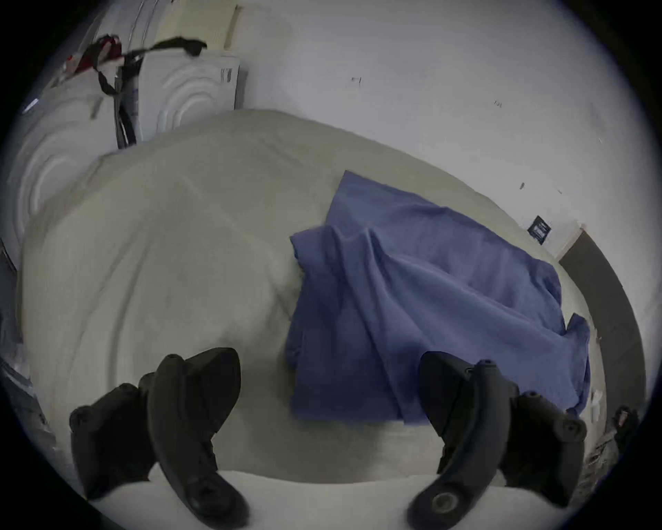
Camera-to-shirt seen at x=411, y=305 range? No need to be exact.
about 13 centimetres
Camera-to-spot at pixel x=236, y=239 range? No need to be exact.
about 16 centimetres
Camera-to-spot at pixel x=263, y=174 range? No need to be exact.
about 25 centimetres
Camera-to-spot at pixel x=361, y=409 range? No need to be exact.
about 9 centimetres
Camera-to-spot at pixel x=453, y=194 range? No need to be exact.
about 48 centimetres
Camera-to-spot at pixel x=383, y=233 range? No need to be exact.
about 20 centimetres
Distance of the spot at pixel x=292, y=292 from camera < 20 centimetres?
yep
